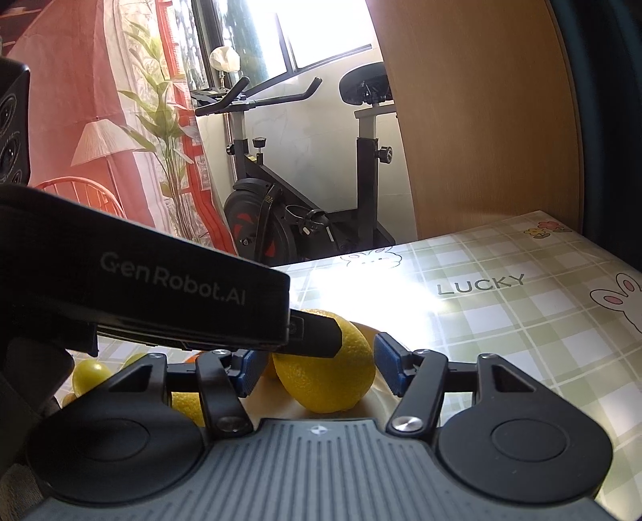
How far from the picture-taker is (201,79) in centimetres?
138.4

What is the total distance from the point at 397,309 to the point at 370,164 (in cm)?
68.4

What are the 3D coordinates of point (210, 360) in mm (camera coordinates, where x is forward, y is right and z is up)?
(87, -34, -30)

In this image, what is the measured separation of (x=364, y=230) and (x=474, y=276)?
2.333 ft

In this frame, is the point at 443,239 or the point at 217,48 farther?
the point at 217,48

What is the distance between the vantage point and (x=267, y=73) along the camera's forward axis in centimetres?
134.5

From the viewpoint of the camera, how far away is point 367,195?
904 mm

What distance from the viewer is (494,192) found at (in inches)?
16.16

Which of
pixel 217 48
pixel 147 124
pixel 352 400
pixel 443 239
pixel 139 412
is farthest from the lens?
pixel 217 48

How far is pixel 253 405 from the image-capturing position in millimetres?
186

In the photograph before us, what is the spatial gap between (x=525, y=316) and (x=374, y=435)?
207 millimetres

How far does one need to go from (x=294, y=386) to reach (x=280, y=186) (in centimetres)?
103.5

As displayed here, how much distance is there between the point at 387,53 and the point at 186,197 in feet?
2.833

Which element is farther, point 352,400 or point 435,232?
point 435,232

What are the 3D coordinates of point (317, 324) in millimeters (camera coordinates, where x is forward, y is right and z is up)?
(110, -1, -22)

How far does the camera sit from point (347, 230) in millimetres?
1023

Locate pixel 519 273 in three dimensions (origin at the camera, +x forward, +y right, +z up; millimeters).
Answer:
(247, 197, -8)

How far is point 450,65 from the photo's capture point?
1.144ft

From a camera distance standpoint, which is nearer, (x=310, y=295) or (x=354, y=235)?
(x=310, y=295)

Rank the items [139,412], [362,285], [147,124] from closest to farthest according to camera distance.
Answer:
[139,412]
[362,285]
[147,124]

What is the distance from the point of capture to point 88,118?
22.72 inches

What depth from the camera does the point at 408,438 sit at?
5.3cm

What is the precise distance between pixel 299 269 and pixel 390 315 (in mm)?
171
